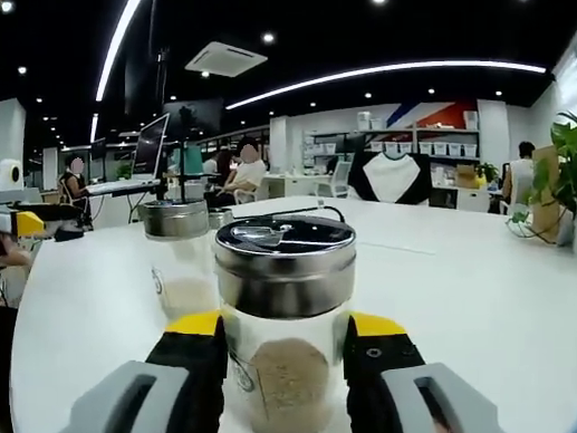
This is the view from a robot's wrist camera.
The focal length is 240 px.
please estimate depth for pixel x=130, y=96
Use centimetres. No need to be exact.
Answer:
81 cm.
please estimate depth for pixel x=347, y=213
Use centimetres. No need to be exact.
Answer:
77 cm.
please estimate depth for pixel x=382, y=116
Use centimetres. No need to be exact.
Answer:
476 cm.
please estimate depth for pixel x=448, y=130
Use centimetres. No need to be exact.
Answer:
364 cm.
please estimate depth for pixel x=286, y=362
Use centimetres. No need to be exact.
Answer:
8 cm.
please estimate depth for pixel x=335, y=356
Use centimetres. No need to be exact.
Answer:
9 cm.
